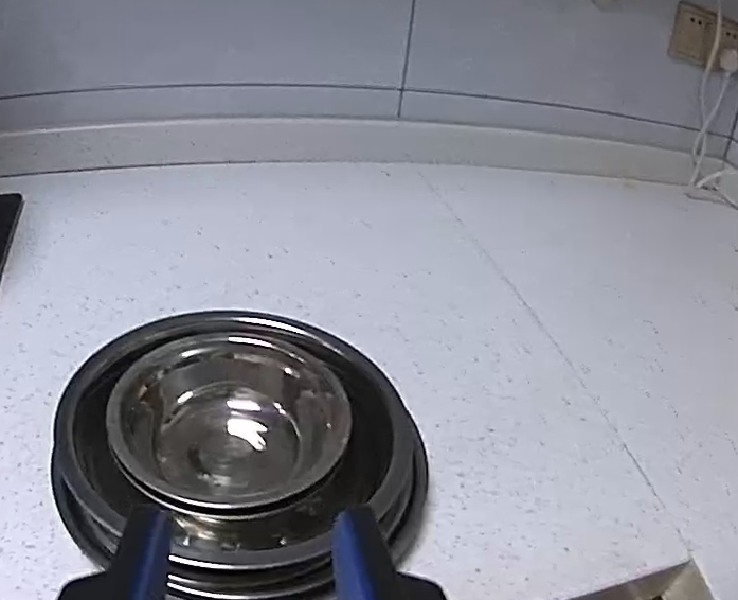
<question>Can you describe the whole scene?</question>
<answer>Shiny metal bowls are nested together on a speckled white countertop, with two blue-and-black gripper fingers in front of them. Behind the counter is a pale bluish-grey wall with dark seams, and an outlet with white cords is at the upper right. A dark edge of something shows at the far left.</answer>
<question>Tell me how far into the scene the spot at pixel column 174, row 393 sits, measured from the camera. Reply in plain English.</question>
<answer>The spot at pixel column 174, row 393 lies at roughly 0.352 m from the camera.</answer>
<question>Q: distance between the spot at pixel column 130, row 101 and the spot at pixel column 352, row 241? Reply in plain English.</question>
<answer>Between the spot at pixel column 130, row 101 and the spot at pixel column 352, row 241, the distance is 0.289 m.</answer>
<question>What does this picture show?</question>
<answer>A gripper with blue-and-black fingers is positioned by a stack of shiny metal bowls on a speckled white counter.</answer>
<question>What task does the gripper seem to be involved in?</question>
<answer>Stacking or unstacking metal bowls</answer>
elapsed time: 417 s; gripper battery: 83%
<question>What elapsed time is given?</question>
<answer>417 s</answer>
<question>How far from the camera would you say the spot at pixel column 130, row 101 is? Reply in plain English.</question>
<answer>From the lens, the spot at pixel column 130, row 101 is about 0.640 m away.</answer>
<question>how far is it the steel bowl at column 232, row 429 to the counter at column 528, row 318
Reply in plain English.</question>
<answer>The 3D distance between the steel bowl at column 232, row 429 and the counter at column 528, row 318 comes to 0.277 m.</answer>
